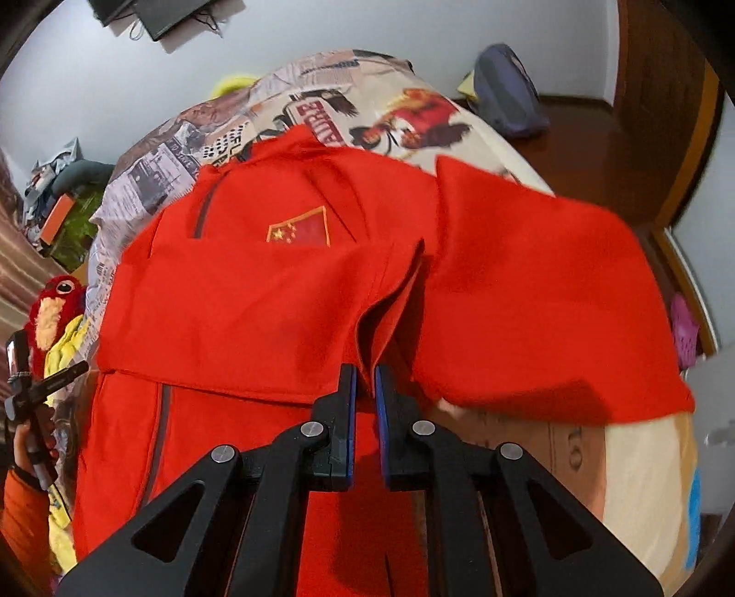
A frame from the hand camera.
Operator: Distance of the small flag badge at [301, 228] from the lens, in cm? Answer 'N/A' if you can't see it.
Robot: 21.7 cm
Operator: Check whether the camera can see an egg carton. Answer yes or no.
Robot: no
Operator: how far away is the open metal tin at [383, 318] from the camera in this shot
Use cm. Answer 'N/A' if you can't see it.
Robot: N/A
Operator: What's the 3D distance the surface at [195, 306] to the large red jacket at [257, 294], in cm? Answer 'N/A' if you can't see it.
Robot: 6.8 cm
